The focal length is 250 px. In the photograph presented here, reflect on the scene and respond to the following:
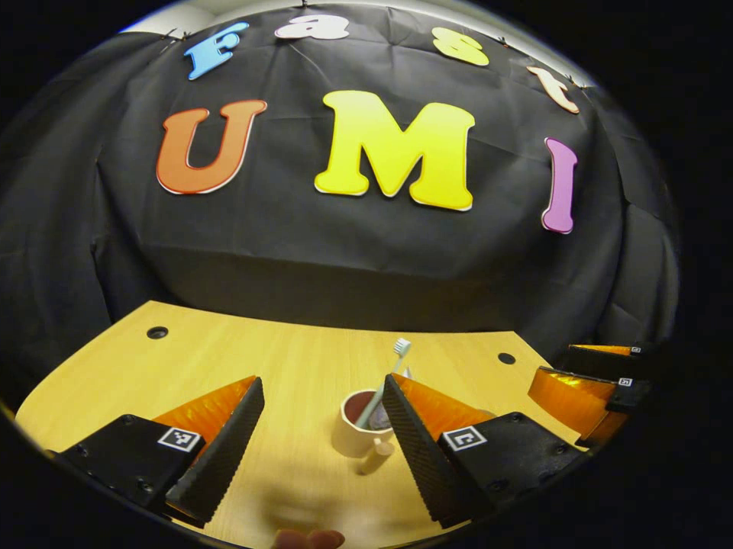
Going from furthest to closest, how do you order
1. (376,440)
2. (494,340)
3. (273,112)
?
(494,340) → (273,112) → (376,440)

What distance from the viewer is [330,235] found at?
474mm

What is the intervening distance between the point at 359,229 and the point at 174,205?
42.3cm

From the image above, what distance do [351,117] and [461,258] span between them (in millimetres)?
417

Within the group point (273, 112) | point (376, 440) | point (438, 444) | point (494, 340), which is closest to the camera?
point (438, 444)

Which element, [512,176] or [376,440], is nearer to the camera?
[376,440]

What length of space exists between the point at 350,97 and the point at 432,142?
0.678 ft

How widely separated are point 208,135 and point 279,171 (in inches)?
8.67

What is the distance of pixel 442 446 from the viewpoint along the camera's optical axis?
0.221 feet

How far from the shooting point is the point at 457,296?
21.58 inches

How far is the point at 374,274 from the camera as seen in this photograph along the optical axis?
502mm

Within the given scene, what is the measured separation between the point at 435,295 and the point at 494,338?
232 mm

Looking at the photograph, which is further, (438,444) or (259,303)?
(259,303)

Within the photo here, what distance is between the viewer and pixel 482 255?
1.698ft

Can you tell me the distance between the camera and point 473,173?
0.461m

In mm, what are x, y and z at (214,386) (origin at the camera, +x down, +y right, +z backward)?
(191, -217, -273)

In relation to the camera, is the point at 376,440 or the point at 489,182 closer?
the point at 376,440

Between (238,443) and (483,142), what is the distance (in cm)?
65.7

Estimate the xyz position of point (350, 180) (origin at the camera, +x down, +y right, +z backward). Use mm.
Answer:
(-212, -27, -452)

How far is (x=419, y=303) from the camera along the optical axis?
0.540 meters

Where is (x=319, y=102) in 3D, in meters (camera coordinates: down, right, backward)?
(-0.425, -0.081, -0.398)

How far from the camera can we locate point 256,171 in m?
0.422

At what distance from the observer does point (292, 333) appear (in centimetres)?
47.3
